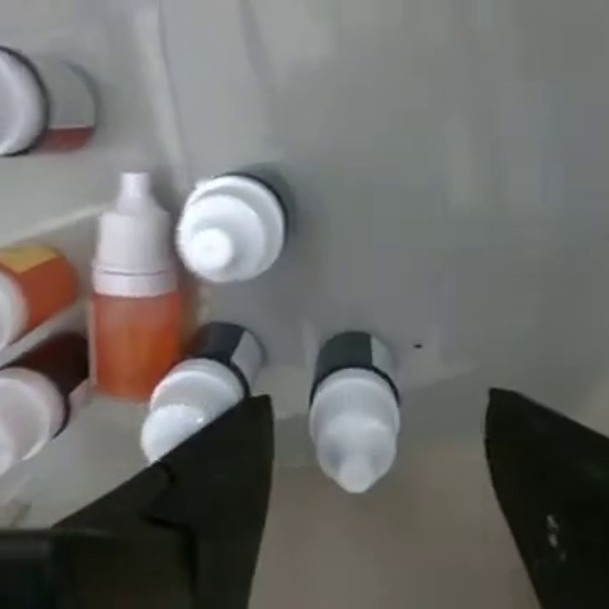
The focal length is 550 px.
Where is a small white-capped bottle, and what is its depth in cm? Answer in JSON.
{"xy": [356, 391], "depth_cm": 10.6}
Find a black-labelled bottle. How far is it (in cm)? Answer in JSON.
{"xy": [12, 413], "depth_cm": 10.4}
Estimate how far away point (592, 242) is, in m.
0.125
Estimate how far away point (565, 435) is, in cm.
8.1
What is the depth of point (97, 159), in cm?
12.4
